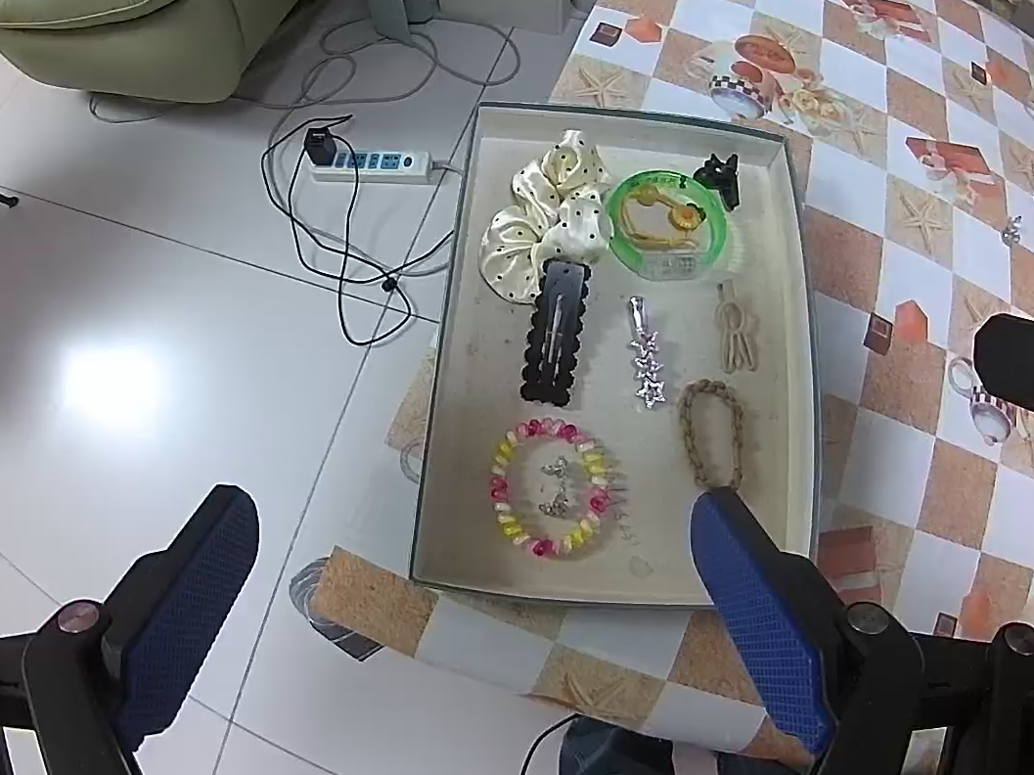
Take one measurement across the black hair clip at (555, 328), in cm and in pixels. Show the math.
Real size ≈ 8.2 cm
Opposite edges: (543, 403), (567, 257)
Size in pixels = sqrt((567 - 543)^2 + (403 - 257)^2) = 148 px
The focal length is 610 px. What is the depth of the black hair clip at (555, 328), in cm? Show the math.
Depth = focal length * real size / size in pixels = 610 * 8.2 / 148 = 33.8 cm
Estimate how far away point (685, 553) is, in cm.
29.6
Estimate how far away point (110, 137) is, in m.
1.185
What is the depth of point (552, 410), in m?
0.328
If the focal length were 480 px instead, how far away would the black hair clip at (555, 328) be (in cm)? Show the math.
Depth = focal length * real size / size in pixels = 480 * 8.2 / 148 = 26.6 cm
